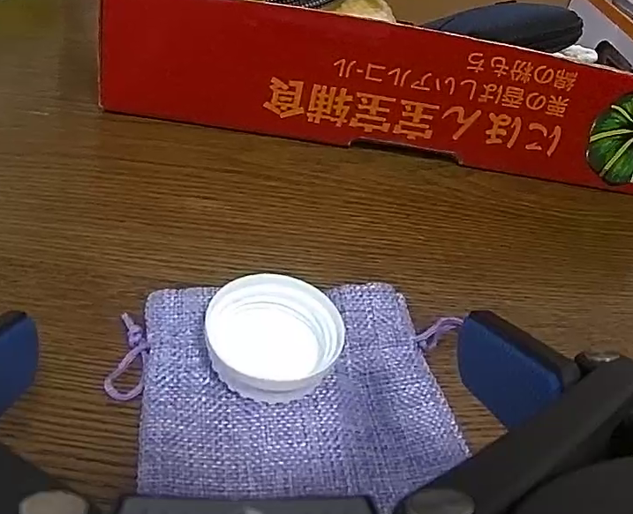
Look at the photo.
Q1. From this vantage point, how far off is pixel 16,124? Tell me briefly.
A1. About 30.3 cm.

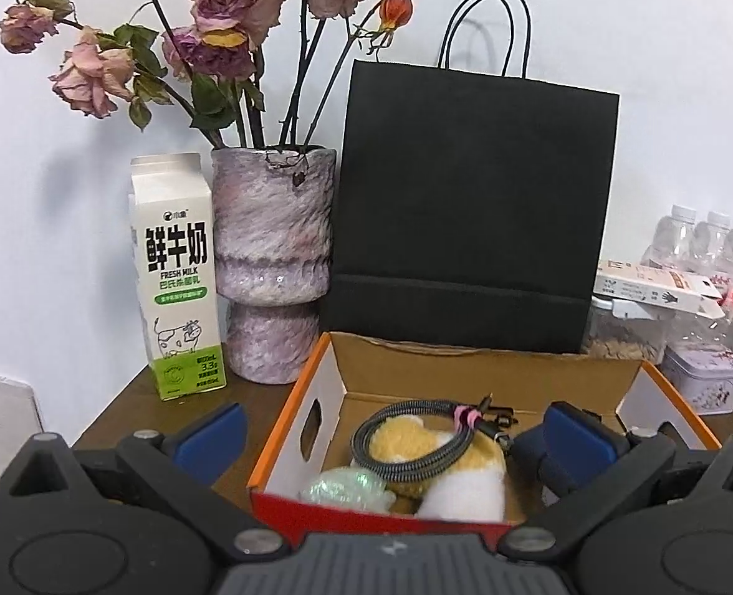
Q2. From this vantage point, how far off is pixel 212,40? Tell me briefly.
A2. About 28.4 cm.

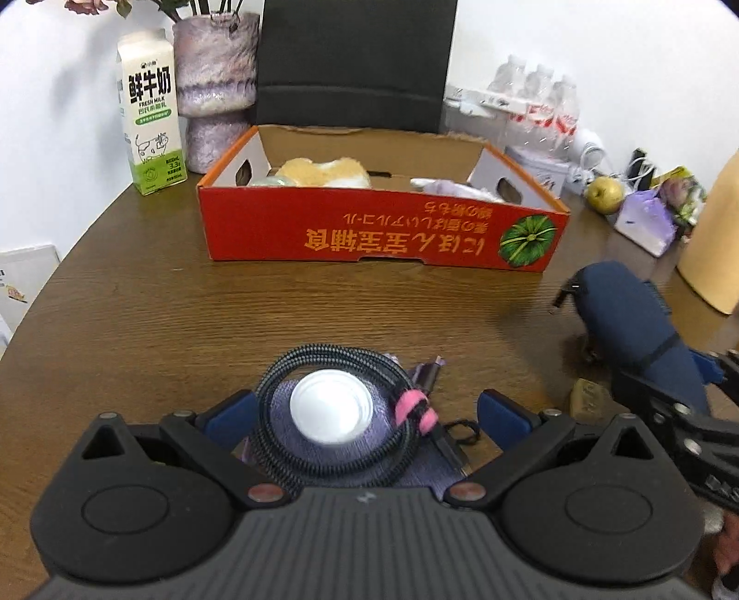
Q3. From this vantage point, how far off is pixel 465,156? Tell me briefly.
A3. About 45.1 cm.

